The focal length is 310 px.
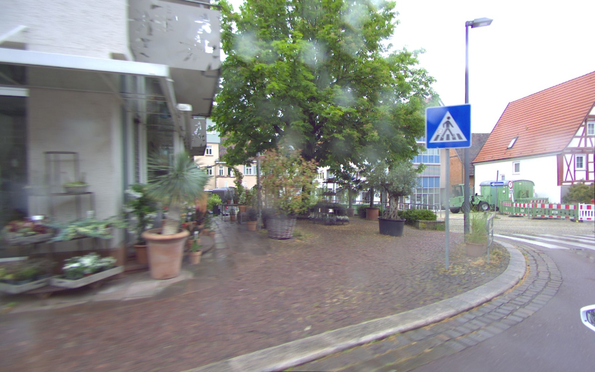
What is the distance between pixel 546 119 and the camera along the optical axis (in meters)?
29.0

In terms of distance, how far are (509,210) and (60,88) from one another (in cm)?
2626

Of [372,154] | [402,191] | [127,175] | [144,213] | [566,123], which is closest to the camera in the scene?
[144,213]

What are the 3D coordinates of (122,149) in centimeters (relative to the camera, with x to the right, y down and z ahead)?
(-318, -67, 548)

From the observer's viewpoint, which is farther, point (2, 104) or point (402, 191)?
point (402, 191)

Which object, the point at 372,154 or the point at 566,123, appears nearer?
the point at 372,154

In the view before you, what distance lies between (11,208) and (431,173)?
141 ft

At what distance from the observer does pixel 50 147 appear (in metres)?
4.17

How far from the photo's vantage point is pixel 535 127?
98.1ft

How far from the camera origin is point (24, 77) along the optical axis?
409cm

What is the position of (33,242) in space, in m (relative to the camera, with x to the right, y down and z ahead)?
(-3.22, 0.63, 3.68)

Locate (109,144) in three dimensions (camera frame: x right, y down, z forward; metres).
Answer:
(-2.78, -0.62, 4.47)

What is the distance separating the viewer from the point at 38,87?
13.4 ft

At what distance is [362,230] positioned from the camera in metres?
10.3

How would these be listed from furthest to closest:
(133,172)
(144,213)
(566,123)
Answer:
(566,123) > (133,172) > (144,213)

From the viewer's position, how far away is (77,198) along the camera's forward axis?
428cm

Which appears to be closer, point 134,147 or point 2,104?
point 134,147

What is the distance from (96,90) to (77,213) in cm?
168

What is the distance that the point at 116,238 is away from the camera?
4728 mm

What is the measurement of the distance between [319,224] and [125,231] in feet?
23.6

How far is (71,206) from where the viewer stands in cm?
427

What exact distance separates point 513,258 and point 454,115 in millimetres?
3482

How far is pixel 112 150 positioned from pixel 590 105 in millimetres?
34801
